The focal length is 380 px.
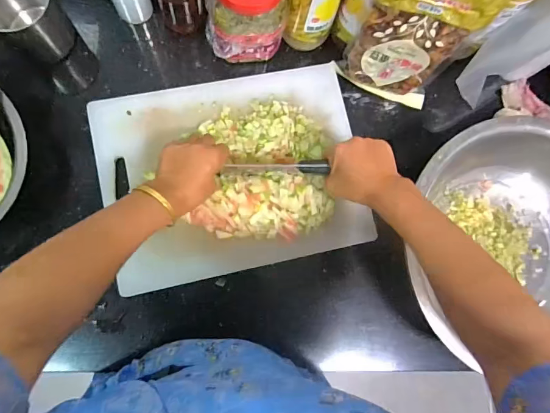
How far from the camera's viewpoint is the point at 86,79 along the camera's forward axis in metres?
0.684

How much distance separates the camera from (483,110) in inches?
28.66

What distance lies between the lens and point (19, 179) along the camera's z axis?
0.496 m

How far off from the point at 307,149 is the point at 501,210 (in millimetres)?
348

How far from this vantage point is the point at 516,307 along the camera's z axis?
1.032 ft

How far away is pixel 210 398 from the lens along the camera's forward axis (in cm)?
19.3

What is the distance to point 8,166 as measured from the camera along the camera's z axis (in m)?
0.506

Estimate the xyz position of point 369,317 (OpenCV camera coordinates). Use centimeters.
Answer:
(14.7, 17.3, 59.7)

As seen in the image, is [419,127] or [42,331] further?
[419,127]

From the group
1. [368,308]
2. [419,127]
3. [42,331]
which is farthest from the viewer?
[419,127]

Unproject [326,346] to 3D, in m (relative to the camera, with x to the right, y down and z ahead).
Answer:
(0.080, 0.218, 0.594)

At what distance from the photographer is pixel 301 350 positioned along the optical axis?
1.922 ft

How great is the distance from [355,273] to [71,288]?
0.413 metres

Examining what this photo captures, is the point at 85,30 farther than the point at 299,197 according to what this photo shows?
Yes

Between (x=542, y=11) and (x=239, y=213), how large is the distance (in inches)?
20.33

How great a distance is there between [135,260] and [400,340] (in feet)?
1.360

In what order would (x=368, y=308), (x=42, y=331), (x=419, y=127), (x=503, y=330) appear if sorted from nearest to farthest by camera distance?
(x=42, y=331) → (x=503, y=330) → (x=368, y=308) → (x=419, y=127)

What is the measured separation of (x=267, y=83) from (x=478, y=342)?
452 millimetres

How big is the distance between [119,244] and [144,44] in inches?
19.31

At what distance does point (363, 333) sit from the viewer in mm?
594

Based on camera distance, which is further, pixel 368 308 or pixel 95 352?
pixel 368 308

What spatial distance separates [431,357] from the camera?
565 millimetres

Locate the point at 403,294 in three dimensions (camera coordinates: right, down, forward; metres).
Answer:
(0.195, 0.134, 0.583)
